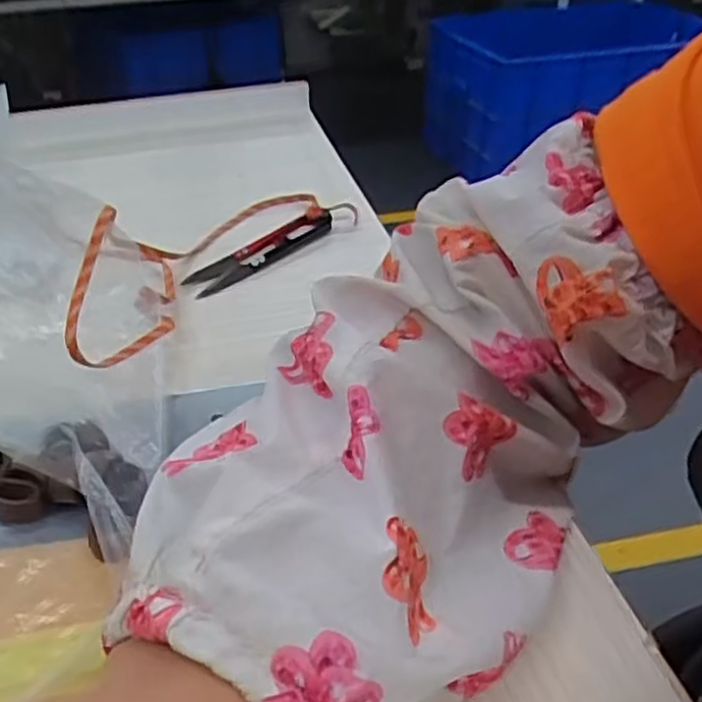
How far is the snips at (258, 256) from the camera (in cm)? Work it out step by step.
Edge pixels: (184, 286), (350, 203)
True span ≈ 10.9 cm
Span in the image = √((350 − 184)² + (286 − 203)²) = 186 px
Focal length ≈ 740 px
Depth = focal length × true span / span in the image = 740 × 10.9 / 186 = 43.4 cm
